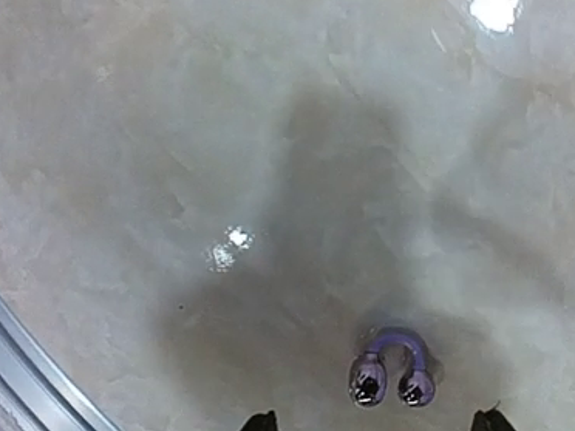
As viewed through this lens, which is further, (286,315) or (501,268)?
(286,315)

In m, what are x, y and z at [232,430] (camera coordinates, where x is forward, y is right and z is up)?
(0.199, -0.024, -0.085)

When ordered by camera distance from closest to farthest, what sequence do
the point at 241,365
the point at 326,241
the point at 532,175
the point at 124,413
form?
1. the point at 532,175
2. the point at 326,241
3. the point at 241,365
4. the point at 124,413

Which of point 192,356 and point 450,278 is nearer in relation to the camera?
point 450,278

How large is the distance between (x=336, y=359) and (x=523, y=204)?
82mm

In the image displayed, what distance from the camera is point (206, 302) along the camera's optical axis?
0.18 m

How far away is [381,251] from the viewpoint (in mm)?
165

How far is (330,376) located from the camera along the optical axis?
0.593 feet

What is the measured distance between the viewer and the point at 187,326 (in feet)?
0.62

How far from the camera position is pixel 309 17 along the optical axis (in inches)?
5.98

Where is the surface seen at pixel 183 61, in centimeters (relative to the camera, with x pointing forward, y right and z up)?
(16.6, -3.5, 5.0)

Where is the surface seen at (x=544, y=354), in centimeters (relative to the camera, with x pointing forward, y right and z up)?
(16.0, 8.5, -4.9)

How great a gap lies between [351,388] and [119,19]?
14.6cm

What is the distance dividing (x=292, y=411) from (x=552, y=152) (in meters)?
0.13

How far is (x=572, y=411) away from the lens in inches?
6.39

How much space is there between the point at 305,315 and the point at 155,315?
0.190ft

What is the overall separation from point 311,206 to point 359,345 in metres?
0.05

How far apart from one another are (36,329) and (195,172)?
11.1 centimetres

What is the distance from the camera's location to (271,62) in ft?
0.52

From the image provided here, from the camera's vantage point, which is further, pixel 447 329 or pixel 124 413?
pixel 124 413

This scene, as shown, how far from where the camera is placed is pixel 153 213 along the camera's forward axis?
182 mm

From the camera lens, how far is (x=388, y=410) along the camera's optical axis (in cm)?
17.9

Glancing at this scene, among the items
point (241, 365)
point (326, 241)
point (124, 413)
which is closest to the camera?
point (326, 241)
